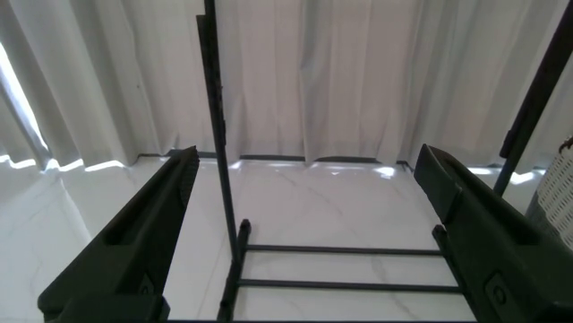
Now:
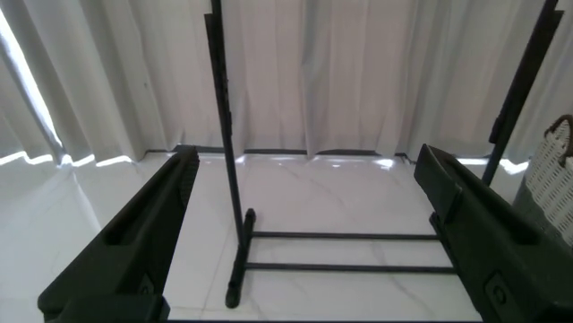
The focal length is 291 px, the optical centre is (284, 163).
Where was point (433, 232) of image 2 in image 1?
[437, 247]
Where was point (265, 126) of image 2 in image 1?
[262, 131]
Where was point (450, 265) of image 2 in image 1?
[455, 283]
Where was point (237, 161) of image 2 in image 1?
[232, 166]
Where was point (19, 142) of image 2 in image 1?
[2, 145]
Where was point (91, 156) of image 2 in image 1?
[80, 161]
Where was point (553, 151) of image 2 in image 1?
[570, 168]
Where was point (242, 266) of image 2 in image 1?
[235, 283]
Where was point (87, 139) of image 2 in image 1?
[75, 143]
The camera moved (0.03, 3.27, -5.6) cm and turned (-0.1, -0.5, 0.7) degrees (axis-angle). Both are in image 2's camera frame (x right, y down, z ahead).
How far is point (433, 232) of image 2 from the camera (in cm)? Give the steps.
Match in image 1: (437, 247)
Lens distortion: small
Corrected for the turn = (437, 247) rotated by (0.1, 0.5, -0.7) degrees = (441, 245)
Disparity in y = 245 - 232 = 13 px
Pixels from centre = 245 - 163 = 82 px
Depth = (focal length * move down - pixels from centre * move ahead) / disparity = (291 * 3.27 - 82 * (-5.6)) / 13 = (951.57 - (-459.2)) / 13 = 1410.77 / 13 = 108.5 cm
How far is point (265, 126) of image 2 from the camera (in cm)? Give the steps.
Match in image 1: (262, 131)
Lens distortion: small
Corrected for the turn = (262, 131) rotated by (0.1, 0.5, -0.7) degrees = (264, 131)
Disparity in y = 131 - 126 = 5 px, too small to triangulate
Estimated depth: about 154.7 cm
